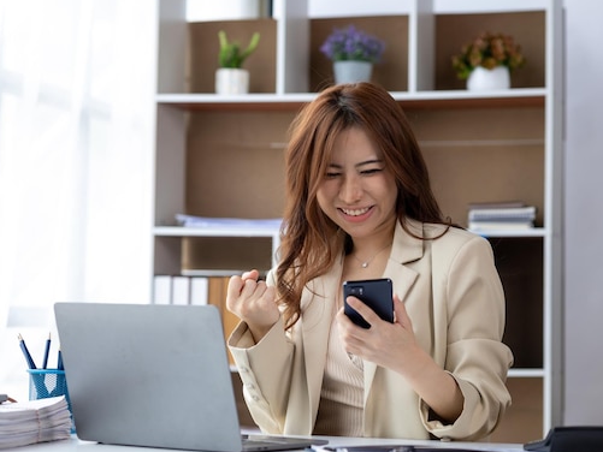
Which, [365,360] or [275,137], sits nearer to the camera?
[365,360]

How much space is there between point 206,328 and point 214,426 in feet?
0.50

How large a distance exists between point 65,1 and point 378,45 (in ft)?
3.84

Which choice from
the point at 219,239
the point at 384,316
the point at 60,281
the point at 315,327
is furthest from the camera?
the point at 219,239

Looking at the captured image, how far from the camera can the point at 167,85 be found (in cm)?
429

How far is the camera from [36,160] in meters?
3.62

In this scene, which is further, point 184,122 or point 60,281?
point 184,122

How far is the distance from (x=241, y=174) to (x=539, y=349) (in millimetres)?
1349

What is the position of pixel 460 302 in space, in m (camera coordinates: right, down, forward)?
(0.32, 0.15, 2.24)

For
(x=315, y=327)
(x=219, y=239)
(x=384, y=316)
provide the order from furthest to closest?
(x=219, y=239) → (x=315, y=327) → (x=384, y=316)

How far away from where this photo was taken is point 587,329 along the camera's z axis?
4.94m

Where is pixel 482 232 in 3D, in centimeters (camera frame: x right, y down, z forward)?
(64, 2, 399)

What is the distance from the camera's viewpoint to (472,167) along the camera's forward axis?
425cm

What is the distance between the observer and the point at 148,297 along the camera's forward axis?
13.9ft

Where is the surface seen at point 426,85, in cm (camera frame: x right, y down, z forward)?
(46, -52, 414)

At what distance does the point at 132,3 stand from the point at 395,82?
1057 mm

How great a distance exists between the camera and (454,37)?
4340 mm

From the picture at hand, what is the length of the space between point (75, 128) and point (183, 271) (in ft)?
2.87

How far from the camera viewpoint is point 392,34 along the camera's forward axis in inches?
172

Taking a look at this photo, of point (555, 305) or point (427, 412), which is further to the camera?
point (555, 305)

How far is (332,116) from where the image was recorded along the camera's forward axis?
7.76 ft

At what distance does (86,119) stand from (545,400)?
190 cm

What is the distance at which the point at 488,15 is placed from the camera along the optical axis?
432cm
